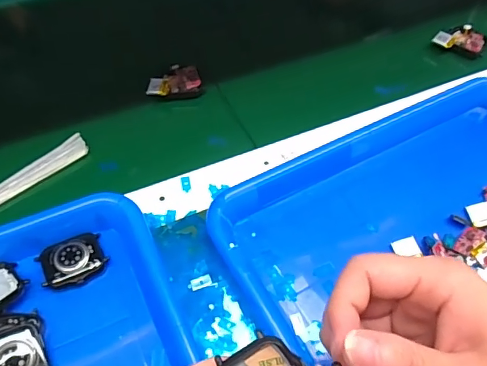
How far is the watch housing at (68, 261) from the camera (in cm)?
33.6
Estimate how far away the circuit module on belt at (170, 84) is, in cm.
45.4
